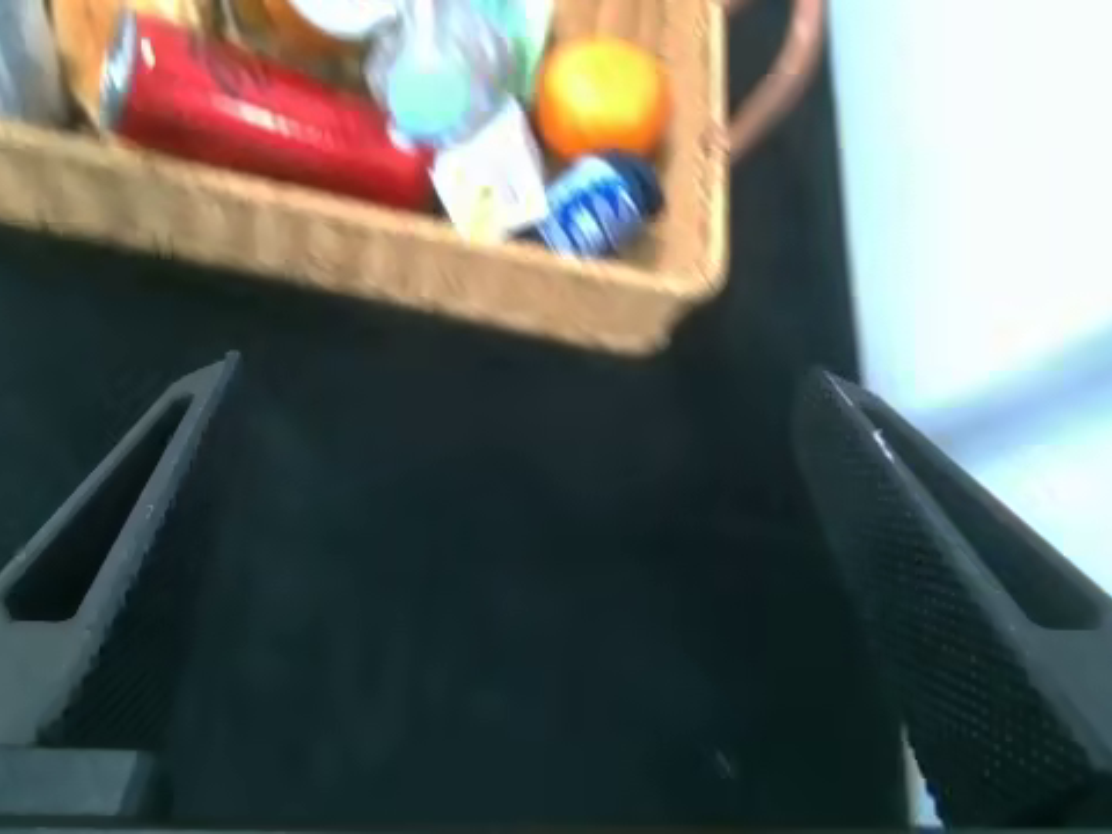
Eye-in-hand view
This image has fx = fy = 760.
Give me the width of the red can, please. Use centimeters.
About 4.6 centimeters
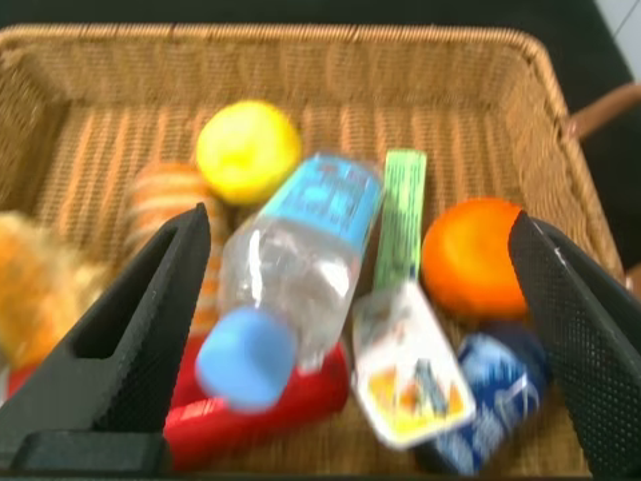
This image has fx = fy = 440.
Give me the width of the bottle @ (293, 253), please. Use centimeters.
About 6.0 centimeters
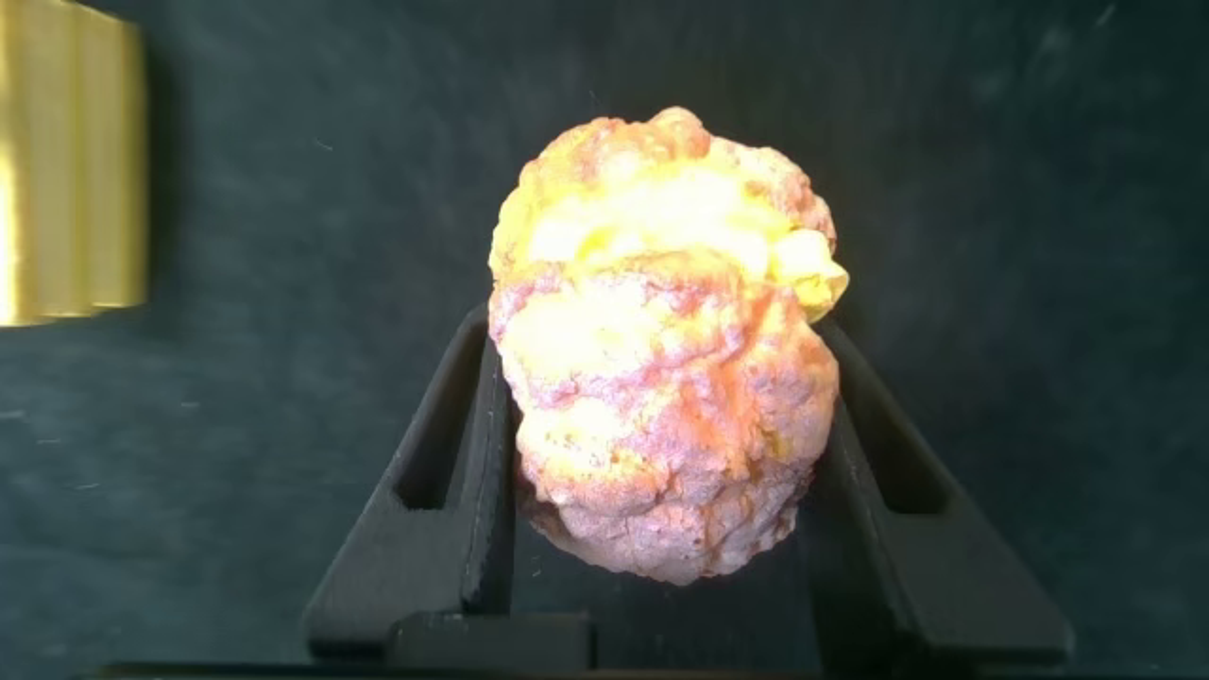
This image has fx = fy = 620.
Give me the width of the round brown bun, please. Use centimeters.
About 5.9 centimeters
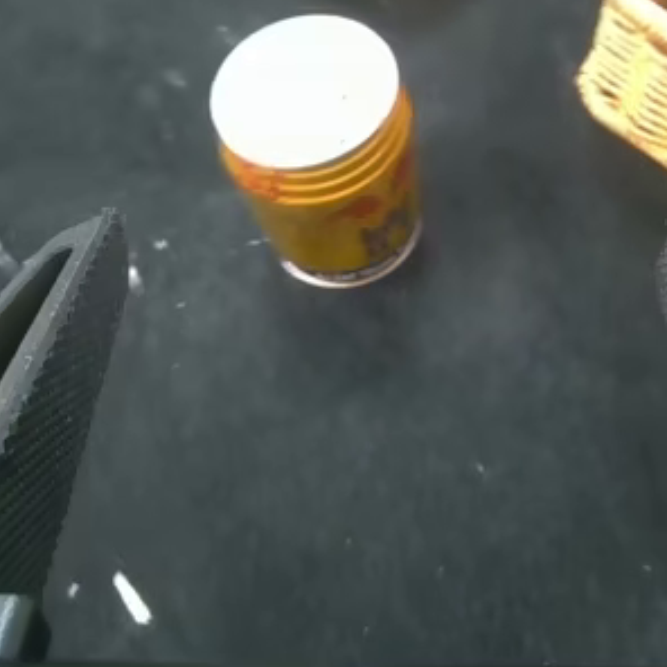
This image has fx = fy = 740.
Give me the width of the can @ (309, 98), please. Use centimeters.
About 6.2 centimeters
